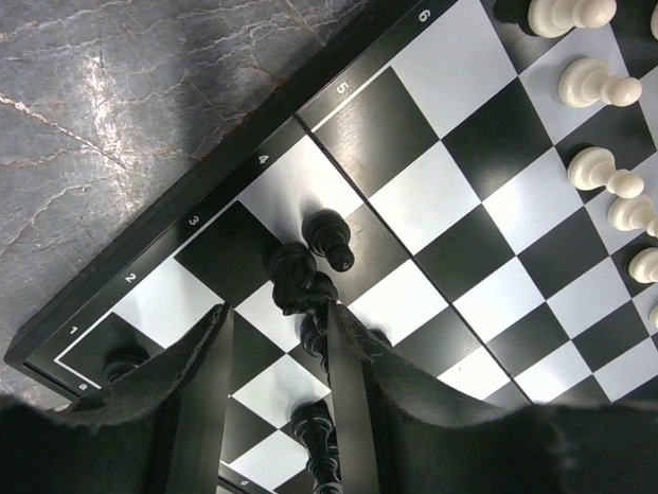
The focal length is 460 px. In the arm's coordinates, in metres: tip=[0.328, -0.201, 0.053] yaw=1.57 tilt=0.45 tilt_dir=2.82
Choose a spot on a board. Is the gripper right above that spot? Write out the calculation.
Board: pixel (431, 140)
Where the gripper would land: (276, 303)
Gap right in the picture ≈ 0.056 m
Gap up in the picture ≈ 0.049 m
Picture right, in the arm's axes = (cos(yaw), sin(yaw)) = (cos(1.57), sin(1.57)) = (0.001, 1.000)
Picture up, in the arm's axes = (-sin(yaw), cos(yaw)) = (-1.000, 0.001)
Move = gap right * picture right + gap up * picture up = 0.056 * (0.001, 1.000) + 0.049 * (-1.000, 0.001) = (-0.049, 0.056) m
Goal = tip + move = (0.328, -0.201) + (-0.049, 0.056) = (0.279, -0.145) m
Distance to move = sqrt((-0.049)^2 + 0.056^2) = 0.074 m
Lined up (within 0.02 m)? 0.074 >= 0.02, so no
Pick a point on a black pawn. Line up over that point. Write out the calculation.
Black pawn: pixel (325, 228)
Where the gripper would land: (276, 303)
Gap right in the picture ≈ 0.018 m
Gap up in the picture ≈ 0.021 m
Picture right, in the arm's axes = (cos(yaw), sin(yaw)) = (cos(1.57), sin(1.57)) = (0.001, 1.000)
Picture up, in the arm's axes = (-sin(yaw), cos(yaw)) = (-1.000, 0.001)
Move = gap right * picture right + gap up * picture up = 0.018 * (0.001, 1.000) + 0.021 * (-1.000, 0.001) = (-0.021, 0.018) m
Goal = tip + move = (0.328, -0.201) + (-0.021, 0.018) = (0.307, -0.183) m
Distance to move = sqrt((-0.021)^2 + 0.018^2) = 0.028 m
Lined up already (within 0.02 m)? 0.028 >= 0.02, so no
